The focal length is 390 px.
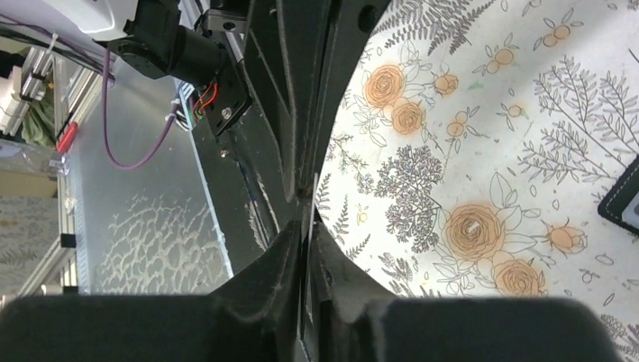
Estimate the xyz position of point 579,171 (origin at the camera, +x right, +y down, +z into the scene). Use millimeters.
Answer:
(159, -6, 241)

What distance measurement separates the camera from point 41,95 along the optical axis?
3.754 ft

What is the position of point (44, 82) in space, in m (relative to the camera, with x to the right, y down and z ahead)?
(-0.815, -0.293, 1.118)

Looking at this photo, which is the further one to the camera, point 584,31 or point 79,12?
point 79,12

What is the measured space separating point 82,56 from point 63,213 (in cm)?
32.0

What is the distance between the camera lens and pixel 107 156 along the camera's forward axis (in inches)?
27.16

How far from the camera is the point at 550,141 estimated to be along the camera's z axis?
0.25 metres

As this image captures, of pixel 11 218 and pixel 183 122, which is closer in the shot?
pixel 183 122

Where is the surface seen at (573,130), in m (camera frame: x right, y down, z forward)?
(0.159, -0.032, 0.247)

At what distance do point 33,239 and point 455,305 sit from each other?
96.16 inches

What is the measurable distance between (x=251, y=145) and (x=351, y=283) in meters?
0.37

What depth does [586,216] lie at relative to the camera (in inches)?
9.25

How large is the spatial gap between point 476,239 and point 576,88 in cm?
11.6

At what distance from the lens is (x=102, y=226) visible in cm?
65.0

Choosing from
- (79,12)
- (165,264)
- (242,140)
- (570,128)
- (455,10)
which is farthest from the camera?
(165,264)

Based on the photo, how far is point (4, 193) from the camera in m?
1.94

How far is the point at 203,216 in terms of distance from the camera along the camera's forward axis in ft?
1.54

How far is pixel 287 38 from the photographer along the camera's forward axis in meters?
0.14

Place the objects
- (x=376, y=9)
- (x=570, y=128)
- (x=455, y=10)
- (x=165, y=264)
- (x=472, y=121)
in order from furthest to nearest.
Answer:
(x=165, y=264) > (x=455, y=10) > (x=472, y=121) > (x=570, y=128) > (x=376, y=9)

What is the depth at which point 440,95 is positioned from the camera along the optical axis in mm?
309

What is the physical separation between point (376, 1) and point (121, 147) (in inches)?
24.95

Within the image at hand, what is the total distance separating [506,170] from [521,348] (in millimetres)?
262
